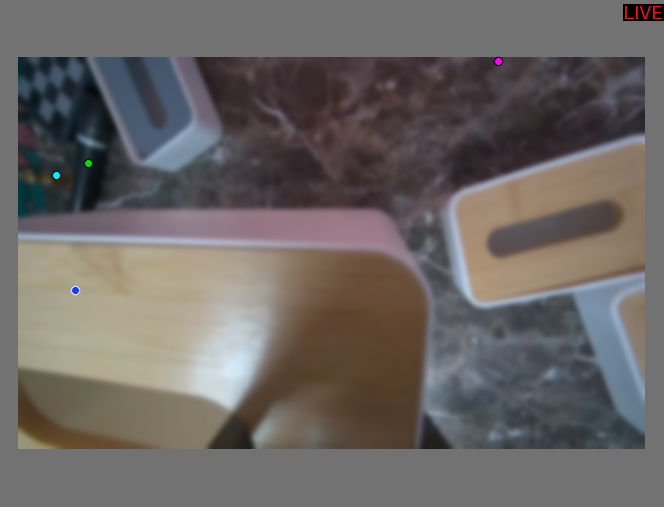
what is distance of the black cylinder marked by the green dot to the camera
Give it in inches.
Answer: I'd estimate 16.5in.
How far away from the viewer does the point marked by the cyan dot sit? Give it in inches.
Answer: Maybe 17.3in.
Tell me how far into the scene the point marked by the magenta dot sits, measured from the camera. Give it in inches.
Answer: 12.2in, roughly.
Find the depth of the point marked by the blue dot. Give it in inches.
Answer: Close to 3.0in.
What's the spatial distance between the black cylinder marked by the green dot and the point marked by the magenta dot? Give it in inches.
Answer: Estimated: 23.9in.
